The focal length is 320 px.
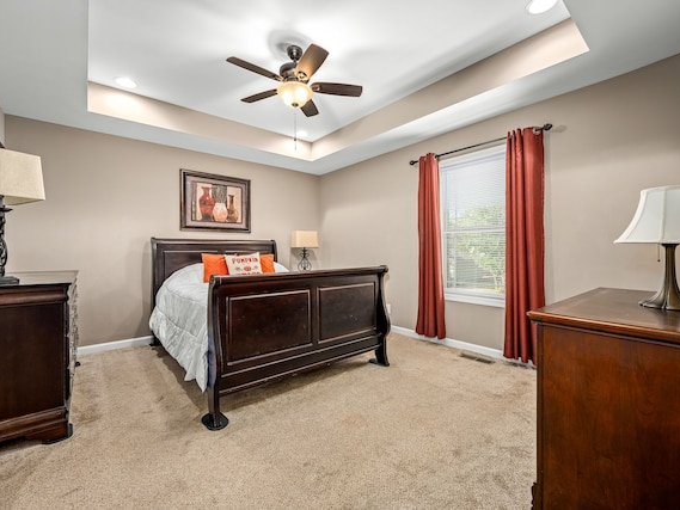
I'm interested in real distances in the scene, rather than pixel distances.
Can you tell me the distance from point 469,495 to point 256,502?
3.19 feet

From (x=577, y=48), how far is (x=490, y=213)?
158cm

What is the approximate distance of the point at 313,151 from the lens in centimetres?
491

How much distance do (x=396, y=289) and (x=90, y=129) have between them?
4117 millimetres

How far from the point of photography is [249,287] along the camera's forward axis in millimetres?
2320

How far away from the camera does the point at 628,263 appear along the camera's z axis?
2535 millimetres

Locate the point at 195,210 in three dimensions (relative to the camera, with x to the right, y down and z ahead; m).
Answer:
(-1.96, -0.60, 4.37)

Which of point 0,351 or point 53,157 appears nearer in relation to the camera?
point 0,351

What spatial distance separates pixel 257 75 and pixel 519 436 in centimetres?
359

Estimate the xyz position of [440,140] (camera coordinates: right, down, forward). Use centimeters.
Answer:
(121, -138, 387)

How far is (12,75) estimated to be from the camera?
101 inches

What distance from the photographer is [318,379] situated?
9.30 ft

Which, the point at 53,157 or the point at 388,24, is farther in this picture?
the point at 53,157

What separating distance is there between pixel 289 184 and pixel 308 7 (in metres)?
3.21

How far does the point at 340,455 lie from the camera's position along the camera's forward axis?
177 centimetres

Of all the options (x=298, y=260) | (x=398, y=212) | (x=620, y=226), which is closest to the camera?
(x=620, y=226)

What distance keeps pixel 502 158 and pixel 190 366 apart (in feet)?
11.5

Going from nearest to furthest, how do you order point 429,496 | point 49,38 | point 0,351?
point 429,496 < point 0,351 < point 49,38

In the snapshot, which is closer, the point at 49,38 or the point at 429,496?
the point at 429,496

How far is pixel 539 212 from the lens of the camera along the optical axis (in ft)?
9.75

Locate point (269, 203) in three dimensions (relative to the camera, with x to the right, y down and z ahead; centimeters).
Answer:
(-111, -82, 511)

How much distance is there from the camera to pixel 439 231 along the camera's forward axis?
12.5 ft

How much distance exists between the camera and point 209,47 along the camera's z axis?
2672 millimetres
